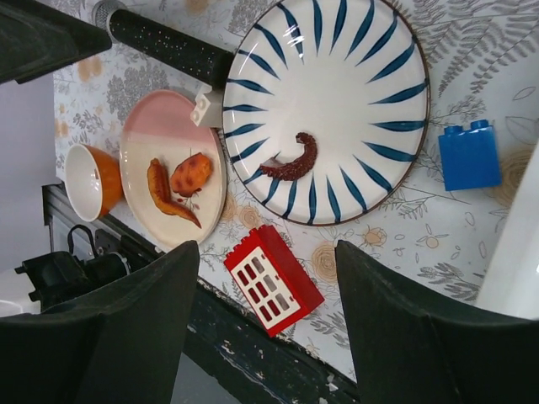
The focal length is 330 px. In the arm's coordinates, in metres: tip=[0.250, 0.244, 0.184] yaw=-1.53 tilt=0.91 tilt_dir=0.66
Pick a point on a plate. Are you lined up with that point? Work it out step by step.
Plate: at (332, 71)
Spot straight below the gripper: (380, 203)
Gap right in the image ~ -0.051 m
Gap up in the image ~ 0.110 m
Image right, in the arm's axes = (cos(yaw), sin(yaw)) = (cos(-1.53), sin(-1.53)) = (0.041, -0.999)
Image up, in the arm's axes = (-sin(yaw), cos(yaw)) = (0.999, 0.041)
Move = gap right * image right + gap up * image up = -0.051 * (0.041, -0.999) + 0.110 * (0.999, 0.041) = (0.108, 0.055) m
New position = tip + move = (0.250, 0.244) + (0.108, 0.055) = (0.358, 0.299) m
Distance to move = sqrt(0.108**2 + 0.055**2) = 0.121 m
Lined up (within 0.02 m)? 0.121 >= 0.02, so no
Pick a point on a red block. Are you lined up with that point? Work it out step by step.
Red block: at (281, 294)
Spot straight below the gripper: (380, 203)
Gap right in the image ~ -0.087 m
Gap up in the image ~ -0.097 m
Image right, in the arm's axes = (cos(yaw), sin(yaw)) = (cos(-1.53), sin(-1.53)) = (0.041, -0.999)
Image up, in the arm's axes = (-sin(yaw), cos(yaw)) = (0.999, 0.041)
Move = gap right * image right + gap up * image up = -0.087 * (0.041, -0.999) + (-0.097) * (0.999, 0.041) = (-0.100, 0.083) m
New position = tip + move = (0.250, 0.244) + (-0.100, 0.083) = (0.150, 0.327) m
Distance to move = sqrt((-0.100)**2 + 0.083**2) = 0.130 m
Lined up (within 0.02 m)? 0.130 >= 0.02, so no
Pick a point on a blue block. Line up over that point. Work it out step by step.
Blue block: at (470, 164)
Spot straight below the gripper: (380, 203)
Gap right in the image ~ 0.062 m
Gap up in the image ~ 0.034 m
Image right, in the arm's axes = (cos(yaw), sin(yaw)) = (cos(-1.53), sin(-1.53)) = (0.041, -0.999)
Image up, in the arm's axes = (-sin(yaw), cos(yaw)) = (0.999, 0.041)
Move = gap right * image right + gap up * image up = 0.062 * (0.041, -0.999) + 0.034 * (0.999, 0.041) = (0.037, -0.061) m
New position = tip + move = (0.250, 0.244) + (0.037, -0.061) = (0.287, 0.183) m
Distance to move = sqrt(0.037**2 + (-0.061)**2) = 0.071 m
Lined up before moving (within 0.02 m)? 0.071 >= 0.02, so no
